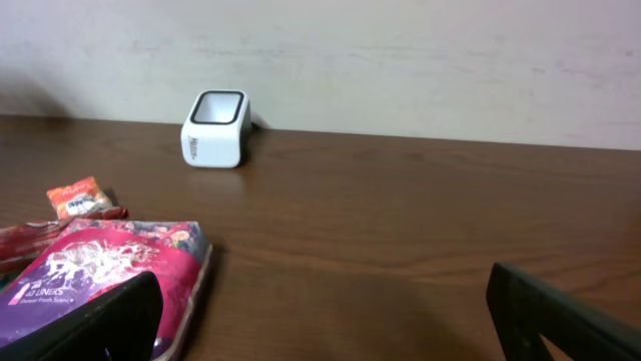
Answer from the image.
Query: Find the distance between the surface at (135, 290) and the camera. No need to be exact. Reply in plain English.
Result: The distance between the camera and the surface at (135, 290) comes out to 3 inches.
Query: Depth check: which is nearer the camera, the surface at (79, 38) or the surface at (364, 337)? Reply in plain English.
Result: Comparing how far the surface at (79, 38) and the surface at (364, 337) are from the camera, the nearer is the surface at (364, 337).
Query: I'd like to know the distance between the surface at (247, 167) and the surface at (317, 173). No need to be exact. Reply in plain English.
Result: The vector from the surface at (247, 167) to the surface at (317, 173) has a length of 4 inches.
